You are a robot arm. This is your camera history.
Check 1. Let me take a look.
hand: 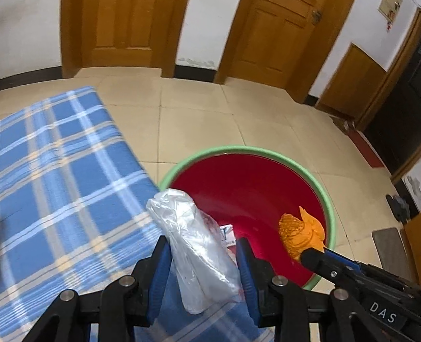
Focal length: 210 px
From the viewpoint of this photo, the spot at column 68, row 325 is 4 cm away.
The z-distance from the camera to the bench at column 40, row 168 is 18 cm.
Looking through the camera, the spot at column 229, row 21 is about 129 cm away.
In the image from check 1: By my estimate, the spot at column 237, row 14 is 124 cm from the camera.
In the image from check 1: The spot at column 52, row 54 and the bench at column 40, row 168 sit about 179 cm from each other.
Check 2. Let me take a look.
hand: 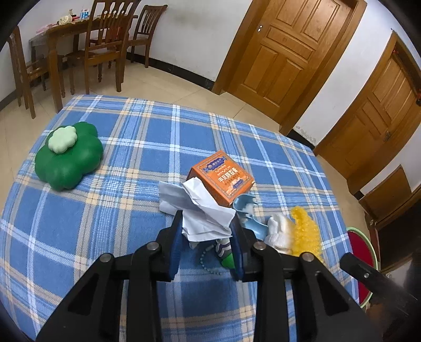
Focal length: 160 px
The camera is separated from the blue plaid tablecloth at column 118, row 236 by 12 cm.
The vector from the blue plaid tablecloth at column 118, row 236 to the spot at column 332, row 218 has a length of 34 cm.
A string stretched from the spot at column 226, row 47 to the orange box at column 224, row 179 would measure 176 cm.
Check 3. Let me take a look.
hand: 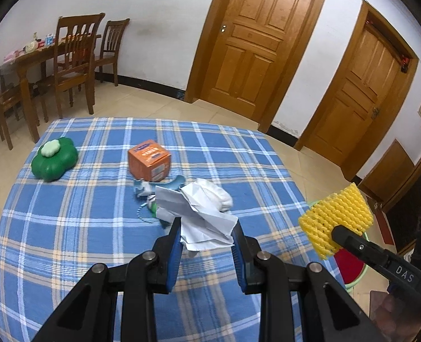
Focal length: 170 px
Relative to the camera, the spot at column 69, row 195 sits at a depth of 19 cm.
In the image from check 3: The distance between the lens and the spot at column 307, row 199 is 121 cm.
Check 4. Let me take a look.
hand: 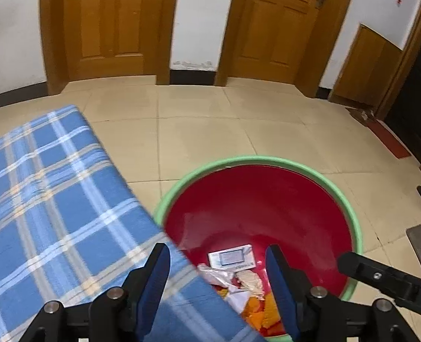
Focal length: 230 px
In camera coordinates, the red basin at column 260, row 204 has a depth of 37 cm.
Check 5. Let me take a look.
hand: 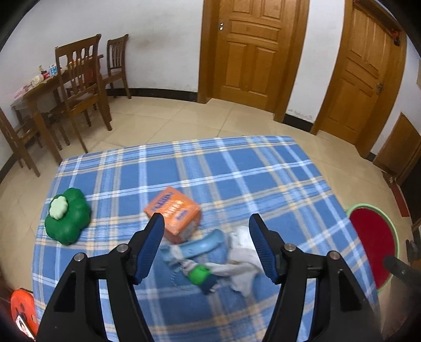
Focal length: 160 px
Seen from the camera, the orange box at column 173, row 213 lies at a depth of 16 cm.
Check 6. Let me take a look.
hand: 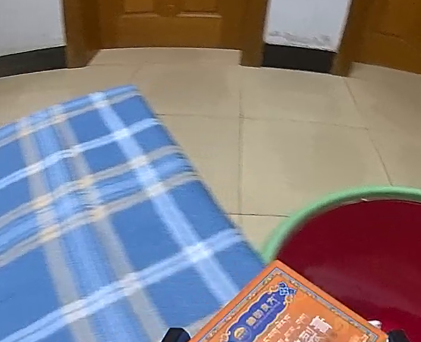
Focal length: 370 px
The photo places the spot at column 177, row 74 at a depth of 166 cm.
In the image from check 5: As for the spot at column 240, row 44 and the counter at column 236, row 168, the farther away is the spot at column 240, row 44.
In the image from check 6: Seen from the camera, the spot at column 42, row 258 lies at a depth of 23 cm.
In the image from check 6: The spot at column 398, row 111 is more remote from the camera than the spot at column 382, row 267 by 113 cm.
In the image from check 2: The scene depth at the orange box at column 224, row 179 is 14 cm.
